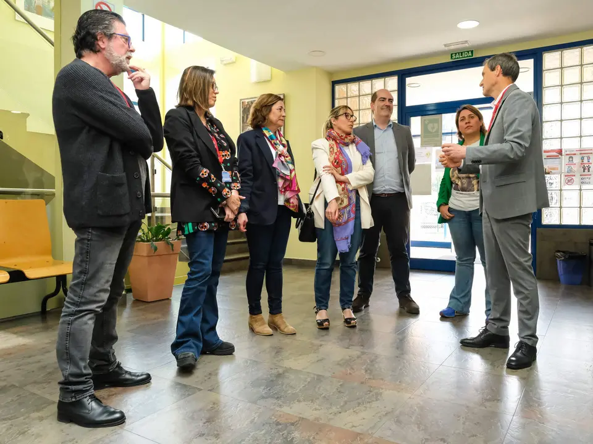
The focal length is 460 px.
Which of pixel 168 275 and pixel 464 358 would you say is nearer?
pixel 464 358

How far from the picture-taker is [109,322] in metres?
2.00

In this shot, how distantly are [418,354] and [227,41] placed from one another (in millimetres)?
4310

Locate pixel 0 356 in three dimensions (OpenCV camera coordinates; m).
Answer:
(-1.63, 0.75, 2.52)

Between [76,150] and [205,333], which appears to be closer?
[76,150]

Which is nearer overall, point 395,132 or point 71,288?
point 71,288

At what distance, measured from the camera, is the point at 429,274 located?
564 centimetres

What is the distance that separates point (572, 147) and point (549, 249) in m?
1.18

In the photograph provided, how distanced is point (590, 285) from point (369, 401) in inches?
154

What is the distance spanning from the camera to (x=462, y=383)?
2.10m

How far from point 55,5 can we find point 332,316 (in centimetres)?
324

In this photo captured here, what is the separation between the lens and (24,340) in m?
2.83

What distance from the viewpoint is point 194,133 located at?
2322 mm

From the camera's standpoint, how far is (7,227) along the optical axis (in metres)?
3.43

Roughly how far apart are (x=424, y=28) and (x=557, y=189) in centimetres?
238

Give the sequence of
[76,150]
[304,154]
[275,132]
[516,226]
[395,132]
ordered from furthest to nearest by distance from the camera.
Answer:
1. [304,154]
2. [395,132]
3. [275,132]
4. [516,226]
5. [76,150]

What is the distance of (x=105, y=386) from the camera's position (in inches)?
80.6

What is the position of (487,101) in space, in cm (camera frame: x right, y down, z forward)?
(236, -149, 561)

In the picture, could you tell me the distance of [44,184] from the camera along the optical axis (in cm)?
383

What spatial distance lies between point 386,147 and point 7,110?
119 inches

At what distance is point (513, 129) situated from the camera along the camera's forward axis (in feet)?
7.55

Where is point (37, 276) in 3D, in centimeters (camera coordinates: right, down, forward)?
(-175, 37, 308)

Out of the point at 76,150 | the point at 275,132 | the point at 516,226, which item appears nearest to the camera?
the point at 76,150
